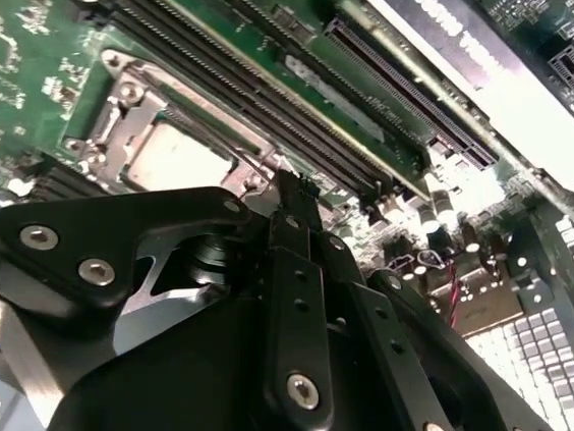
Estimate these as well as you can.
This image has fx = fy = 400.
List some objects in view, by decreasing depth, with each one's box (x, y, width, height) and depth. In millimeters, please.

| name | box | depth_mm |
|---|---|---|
| red wire | [449, 262, 11, 65] | 190 |
| black memory slot | [113, 13, 263, 184] | 183 |
| black memory slot | [326, 17, 172, 152] | 148 |

